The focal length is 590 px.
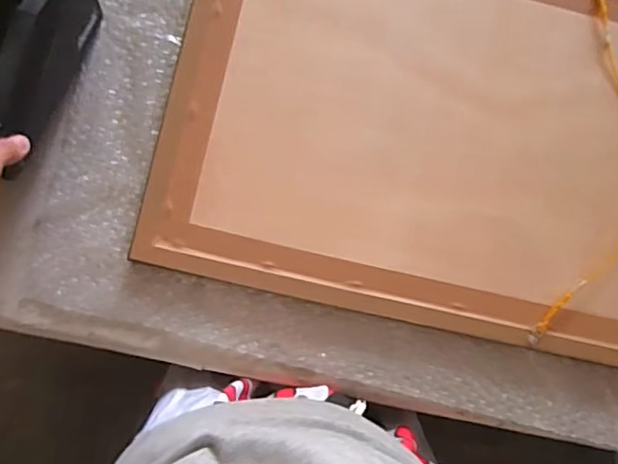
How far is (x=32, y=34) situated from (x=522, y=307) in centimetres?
52.3

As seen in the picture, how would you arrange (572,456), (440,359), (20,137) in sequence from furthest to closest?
1. (572,456)
2. (440,359)
3. (20,137)

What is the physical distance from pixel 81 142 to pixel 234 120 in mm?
155

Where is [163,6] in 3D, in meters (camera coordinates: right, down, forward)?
(-0.149, -0.233, 0.641)

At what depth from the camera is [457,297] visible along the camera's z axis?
1.971 ft

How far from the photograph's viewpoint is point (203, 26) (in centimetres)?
62.3

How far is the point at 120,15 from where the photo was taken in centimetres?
63.9

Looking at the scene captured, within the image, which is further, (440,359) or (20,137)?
(440,359)

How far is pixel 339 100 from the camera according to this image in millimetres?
617

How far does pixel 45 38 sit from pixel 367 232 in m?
0.34

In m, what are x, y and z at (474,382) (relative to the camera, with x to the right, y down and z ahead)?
(0.173, 0.156, 0.593)

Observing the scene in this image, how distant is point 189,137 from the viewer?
0.61m

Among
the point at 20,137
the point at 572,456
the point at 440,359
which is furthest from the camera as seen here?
the point at 572,456

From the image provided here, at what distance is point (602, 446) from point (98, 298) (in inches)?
21.29

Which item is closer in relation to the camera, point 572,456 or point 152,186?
point 152,186

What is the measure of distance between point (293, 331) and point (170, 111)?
253 millimetres

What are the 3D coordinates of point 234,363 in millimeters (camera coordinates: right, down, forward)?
(-73, 134, 596)

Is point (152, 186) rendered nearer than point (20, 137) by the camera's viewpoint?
No

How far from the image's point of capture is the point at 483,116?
61.9cm

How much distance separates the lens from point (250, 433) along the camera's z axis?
39.9cm

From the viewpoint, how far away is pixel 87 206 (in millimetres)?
610

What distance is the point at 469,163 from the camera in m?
0.62

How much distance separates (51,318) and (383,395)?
33.9 cm
